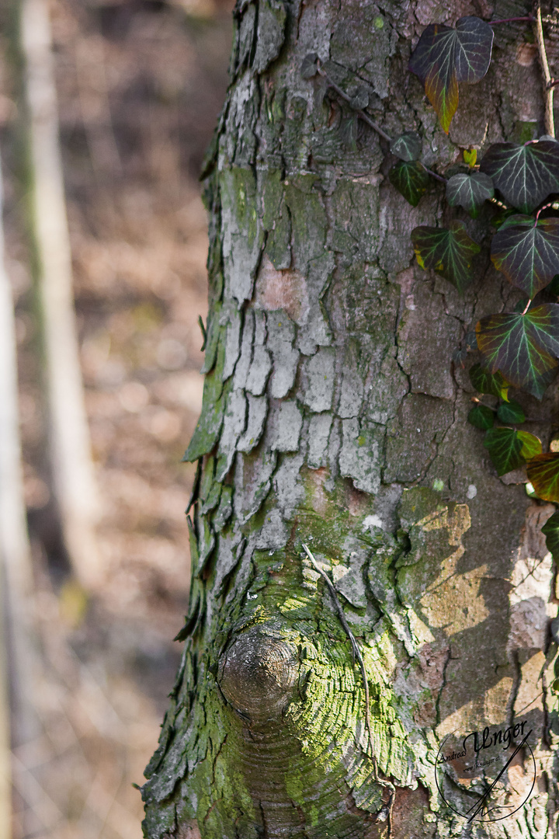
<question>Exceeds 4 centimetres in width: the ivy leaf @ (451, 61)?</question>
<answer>Yep</answer>
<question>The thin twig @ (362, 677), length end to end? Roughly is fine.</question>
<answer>17 centimetres</answer>
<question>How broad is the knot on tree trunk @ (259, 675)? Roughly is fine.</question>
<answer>5 centimetres</answer>
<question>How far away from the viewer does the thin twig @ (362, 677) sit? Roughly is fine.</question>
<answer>43 centimetres</answer>
